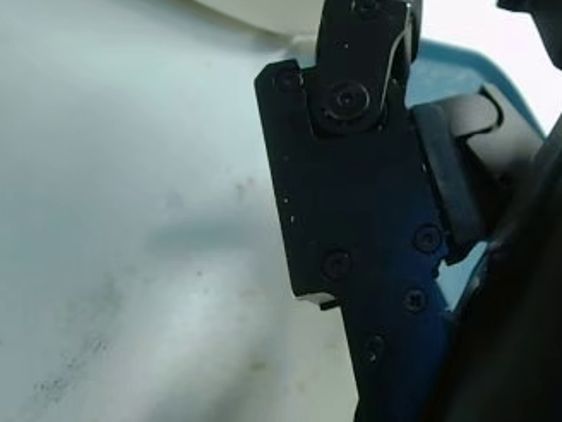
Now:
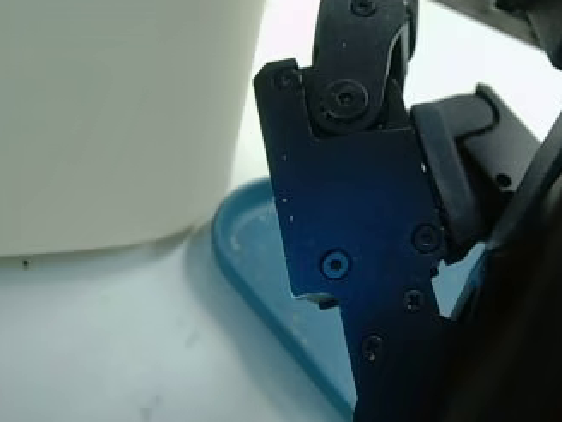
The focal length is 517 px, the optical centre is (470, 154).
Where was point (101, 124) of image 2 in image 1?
out of view
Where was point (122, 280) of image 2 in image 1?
[224, 53]
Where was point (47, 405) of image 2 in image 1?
[143, 139]
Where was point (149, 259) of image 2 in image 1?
[250, 47]
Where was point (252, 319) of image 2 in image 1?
hidden
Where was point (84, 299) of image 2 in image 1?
[189, 53]
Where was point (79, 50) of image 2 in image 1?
out of view
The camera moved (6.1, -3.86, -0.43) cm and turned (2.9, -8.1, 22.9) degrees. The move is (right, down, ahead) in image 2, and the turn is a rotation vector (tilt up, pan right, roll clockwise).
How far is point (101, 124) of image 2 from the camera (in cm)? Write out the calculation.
Same point in image 1: out of view, so can't triangulate
Depth by eye: about 15.4 cm
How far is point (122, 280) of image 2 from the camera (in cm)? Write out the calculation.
Same point in image 1: (224, 53)
Lens distortion: small
With the camera's turn undone = (224, 53) rotated by (-2.9, 8.1, -22.9) degrees = (294, 167)
Shift in x = 294 - 122 = 172 px
Pixels from centre = 294 - 470 = -176 px
Depth = (focal length * move right - pixels from centre * move ahead) / shift = (517 * 6.1 - (-176) * (-0.43)) / 172 = (3153.7 - 75.68) / 172 = 3078.02 / 172 = 17.9 cm
